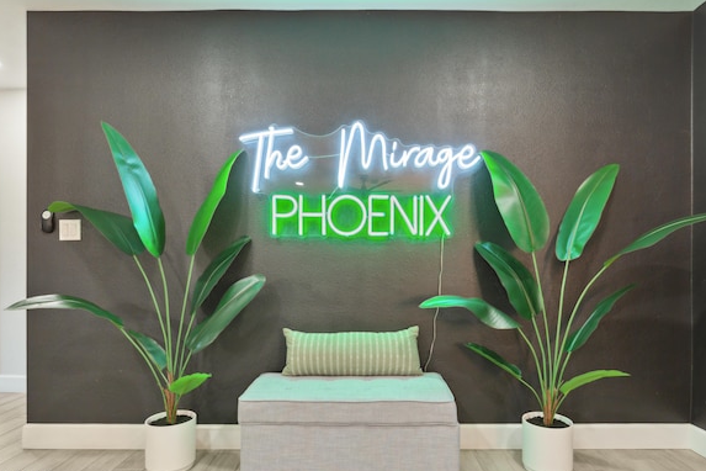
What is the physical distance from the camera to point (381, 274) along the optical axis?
109 inches

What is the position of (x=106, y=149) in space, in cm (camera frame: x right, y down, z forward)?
(-145, -50, 279)

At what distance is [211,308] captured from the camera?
276cm

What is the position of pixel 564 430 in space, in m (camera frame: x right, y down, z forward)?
(1.05, 0.97, 2.32)

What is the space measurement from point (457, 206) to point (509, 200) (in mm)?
406

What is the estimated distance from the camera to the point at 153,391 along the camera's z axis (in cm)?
275

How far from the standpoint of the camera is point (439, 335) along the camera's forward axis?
2.74 m

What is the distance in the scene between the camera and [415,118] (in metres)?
2.79

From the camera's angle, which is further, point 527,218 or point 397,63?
point 397,63

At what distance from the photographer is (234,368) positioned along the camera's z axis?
274cm

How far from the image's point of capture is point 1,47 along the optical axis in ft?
10.7

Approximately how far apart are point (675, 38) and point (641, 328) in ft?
5.65

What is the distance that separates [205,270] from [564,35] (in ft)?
8.17

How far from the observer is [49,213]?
273 centimetres

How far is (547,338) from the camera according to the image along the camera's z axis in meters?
2.52

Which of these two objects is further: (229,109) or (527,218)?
(229,109)

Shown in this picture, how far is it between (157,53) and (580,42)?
8.24ft

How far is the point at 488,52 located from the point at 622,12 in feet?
2.71

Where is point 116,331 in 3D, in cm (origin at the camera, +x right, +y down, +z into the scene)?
(-138, 56, 276)

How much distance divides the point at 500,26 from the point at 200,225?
2077mm
